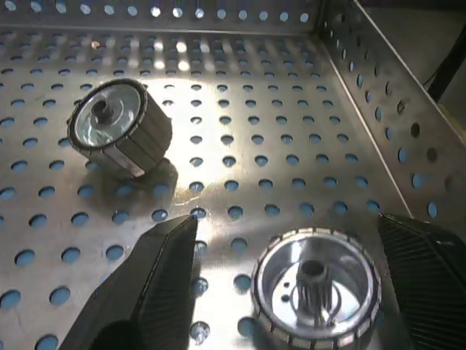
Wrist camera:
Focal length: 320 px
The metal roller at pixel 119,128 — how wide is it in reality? roughly 1.6 in
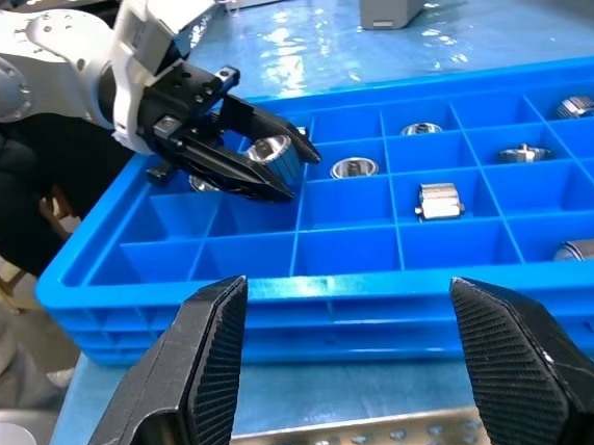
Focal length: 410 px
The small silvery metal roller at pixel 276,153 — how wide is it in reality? roughly 1.3 in
